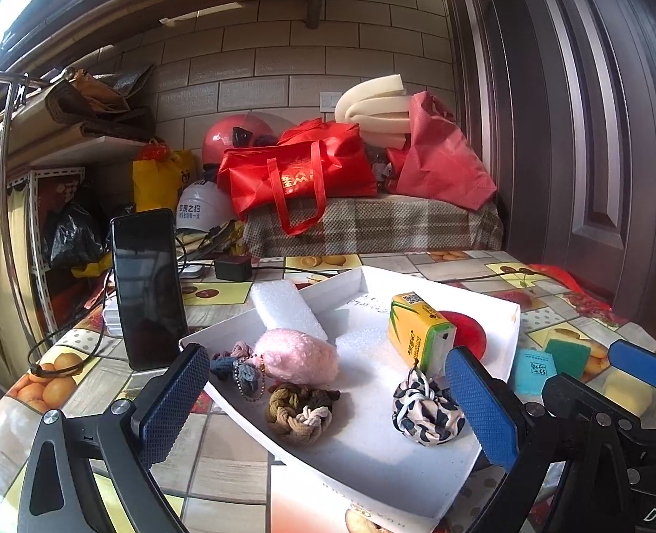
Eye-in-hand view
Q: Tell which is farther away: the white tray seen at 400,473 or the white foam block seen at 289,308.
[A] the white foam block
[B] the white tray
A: [A] the white foam block
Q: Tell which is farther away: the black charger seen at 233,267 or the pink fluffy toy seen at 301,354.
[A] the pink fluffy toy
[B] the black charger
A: [B] the black charger
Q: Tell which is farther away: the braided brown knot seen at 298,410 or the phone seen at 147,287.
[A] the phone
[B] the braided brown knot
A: [A] the phone
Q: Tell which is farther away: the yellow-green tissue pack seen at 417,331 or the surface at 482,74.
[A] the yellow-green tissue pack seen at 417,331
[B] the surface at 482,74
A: [B] the surface at 482,74
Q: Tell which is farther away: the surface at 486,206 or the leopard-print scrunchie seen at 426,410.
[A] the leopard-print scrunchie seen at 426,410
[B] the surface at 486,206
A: [B] the surface at 486,206
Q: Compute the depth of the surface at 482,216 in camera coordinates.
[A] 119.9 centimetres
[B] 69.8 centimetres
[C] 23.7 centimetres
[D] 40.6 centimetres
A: [B] 69.8 centimetres
